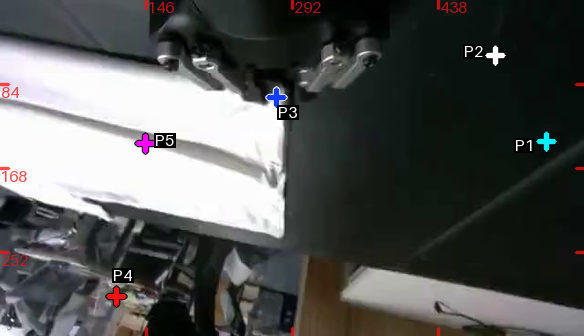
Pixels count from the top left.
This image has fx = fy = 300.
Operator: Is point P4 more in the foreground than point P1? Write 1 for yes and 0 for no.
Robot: 0
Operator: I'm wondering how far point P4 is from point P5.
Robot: 224.5 cm
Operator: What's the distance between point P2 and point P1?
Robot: 10.6 cm
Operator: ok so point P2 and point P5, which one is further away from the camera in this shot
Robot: point P5
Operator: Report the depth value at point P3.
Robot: 22.3 cm
